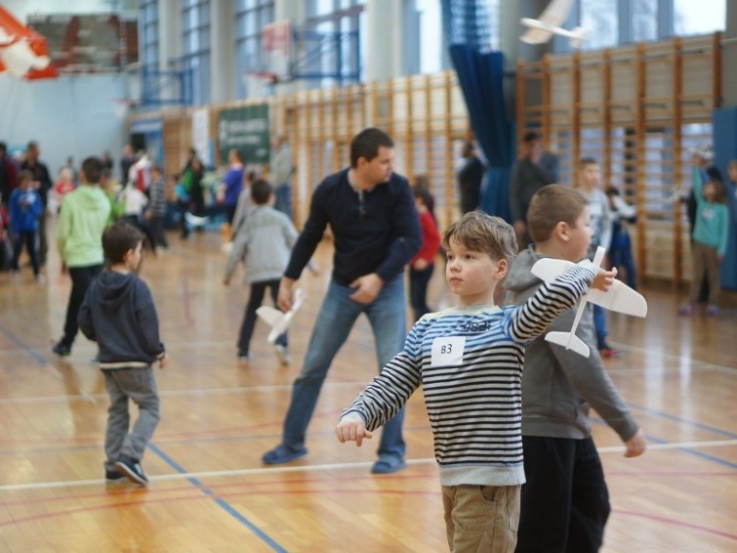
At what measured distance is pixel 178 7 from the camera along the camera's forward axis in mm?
36347

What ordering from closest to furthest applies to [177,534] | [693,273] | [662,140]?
[177,534] → [693,273] → [662,140]

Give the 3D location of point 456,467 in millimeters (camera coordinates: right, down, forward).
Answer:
(231, 501, 3249)

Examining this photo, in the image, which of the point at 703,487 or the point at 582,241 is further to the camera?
the point at 703,487

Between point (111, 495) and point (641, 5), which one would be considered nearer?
point (111, 495)

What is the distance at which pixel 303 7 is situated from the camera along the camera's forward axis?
27.6 m

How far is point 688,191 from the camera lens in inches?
595

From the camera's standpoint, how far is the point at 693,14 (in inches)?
613

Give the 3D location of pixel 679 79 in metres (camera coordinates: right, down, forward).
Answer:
(3.76, -2.38, 14.96)

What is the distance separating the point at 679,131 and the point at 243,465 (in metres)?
9.99

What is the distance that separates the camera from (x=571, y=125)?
17030 millimetres

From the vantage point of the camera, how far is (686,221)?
1582 cm

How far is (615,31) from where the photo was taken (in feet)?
55.9

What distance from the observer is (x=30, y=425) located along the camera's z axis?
769cm

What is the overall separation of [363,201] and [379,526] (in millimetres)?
1687

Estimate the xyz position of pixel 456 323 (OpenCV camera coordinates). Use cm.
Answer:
(23, 12, 326)

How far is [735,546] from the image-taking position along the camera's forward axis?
5004mm

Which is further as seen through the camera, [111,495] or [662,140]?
[662,140]

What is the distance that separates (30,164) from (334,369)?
35.3 feet

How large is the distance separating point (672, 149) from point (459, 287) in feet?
41.7

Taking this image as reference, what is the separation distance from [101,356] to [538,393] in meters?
3.04

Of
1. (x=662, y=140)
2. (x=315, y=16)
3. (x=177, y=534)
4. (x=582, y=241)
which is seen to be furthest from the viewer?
(x=315, y=16)

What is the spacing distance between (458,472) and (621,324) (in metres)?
9.23
